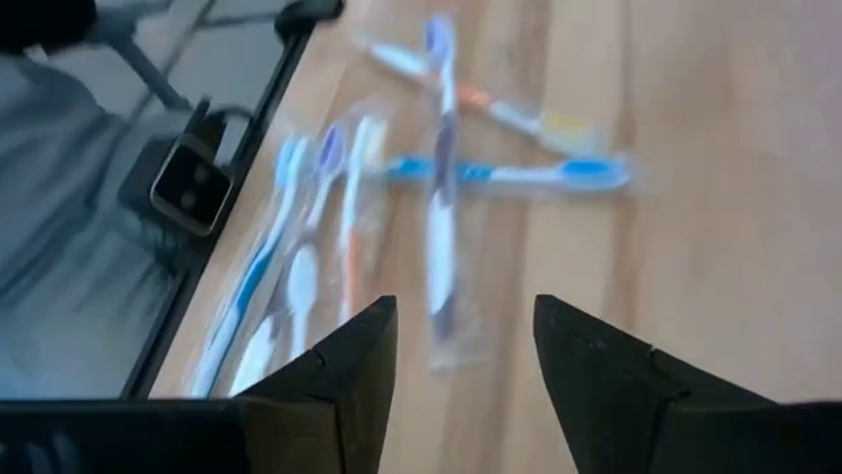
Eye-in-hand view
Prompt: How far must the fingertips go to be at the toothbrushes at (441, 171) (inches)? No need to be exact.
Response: 5

